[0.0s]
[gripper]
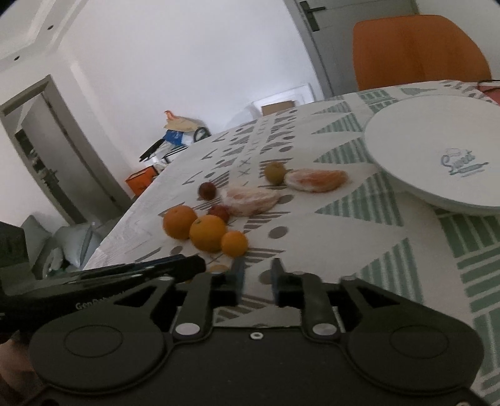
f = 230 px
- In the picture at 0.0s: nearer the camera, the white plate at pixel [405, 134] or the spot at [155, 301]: spot at [155, 301]
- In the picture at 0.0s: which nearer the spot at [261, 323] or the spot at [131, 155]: spot at [261, 323]
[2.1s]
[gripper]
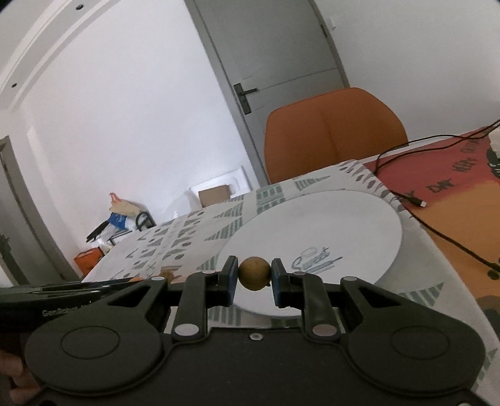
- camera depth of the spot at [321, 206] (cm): 30.3
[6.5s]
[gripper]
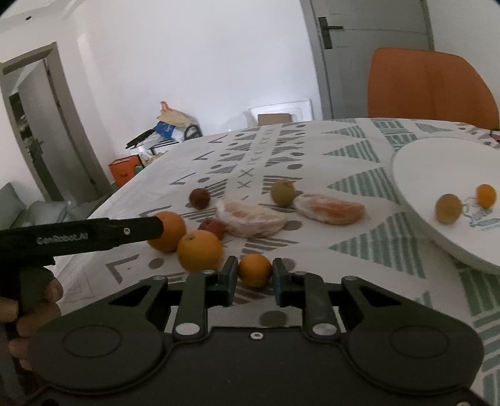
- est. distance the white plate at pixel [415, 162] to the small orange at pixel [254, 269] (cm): 19.3
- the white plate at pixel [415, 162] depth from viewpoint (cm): 19.4
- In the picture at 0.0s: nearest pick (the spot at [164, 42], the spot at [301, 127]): spot at [301, 127]
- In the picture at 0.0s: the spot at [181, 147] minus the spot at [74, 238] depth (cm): 50.2
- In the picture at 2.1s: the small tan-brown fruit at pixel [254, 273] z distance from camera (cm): 12.0
